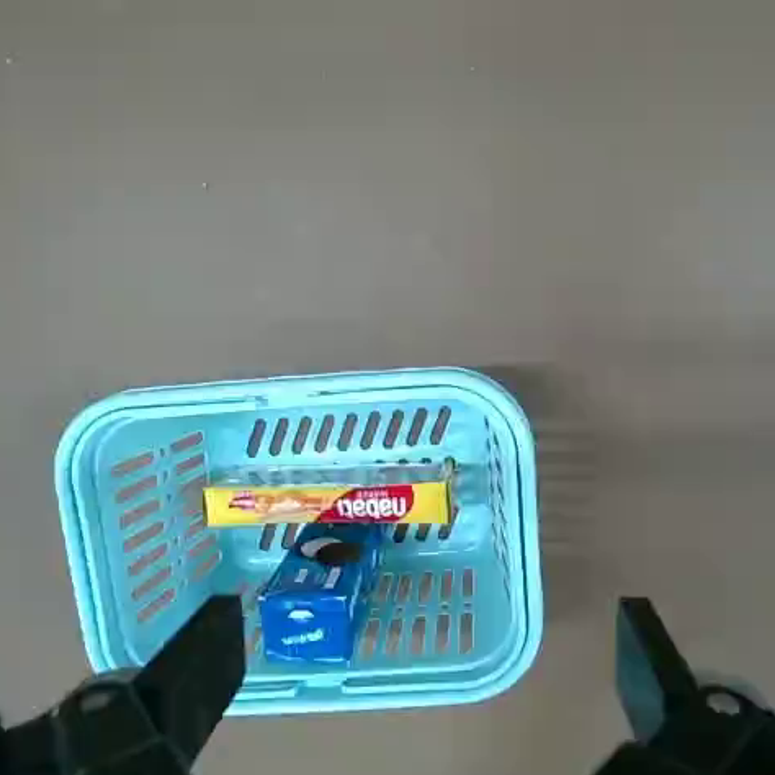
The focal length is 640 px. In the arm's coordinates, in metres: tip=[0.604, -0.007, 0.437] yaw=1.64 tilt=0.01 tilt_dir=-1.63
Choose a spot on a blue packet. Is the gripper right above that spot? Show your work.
Blue packet: pixel (313, 597)
Spot straight below the gripper: (470, 396)
Gap right in the image ≈ -0.106 m
Gap up in the image ≈ -0.119 m
Image right, in the arm's axes = (cos(yaw), sin(yaw)) = (cos(1.64), sin(1.64)) = (-0.069, 0.998)
Image up, in the arm's axes = (-sin(yaw), cos(yaw)) = (-0.998, -0.069)
Move = gap right × image right + gap up × image up = -0.106 × (-0.069, 0.998) + (-0.119) × (-0.998, -0.069) = (0.126, -0.098) m
Goal = tip + move = (0.604, -0.007) + (0.126, -0.098) = (0.730, -0.105) m
Length of the move = √(0.126² + (-0.098)²) = 0.160 m
Lined up (within 0.02 m)? 0.160 ≥ 0.02, so no
